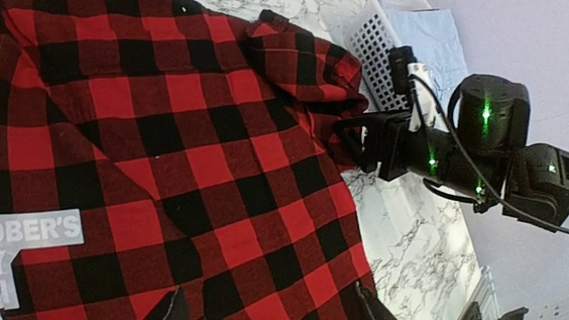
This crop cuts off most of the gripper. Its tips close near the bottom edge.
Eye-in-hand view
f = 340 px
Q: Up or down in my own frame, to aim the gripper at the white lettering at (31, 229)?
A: Down
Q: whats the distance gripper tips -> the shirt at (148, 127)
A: About 24.1 centimetres
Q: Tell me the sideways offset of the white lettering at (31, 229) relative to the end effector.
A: Left by 17.8 centimetres
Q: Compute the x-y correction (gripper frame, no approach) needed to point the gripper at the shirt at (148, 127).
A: Left by 10.9 centimetres, down by 3.7 centimetres
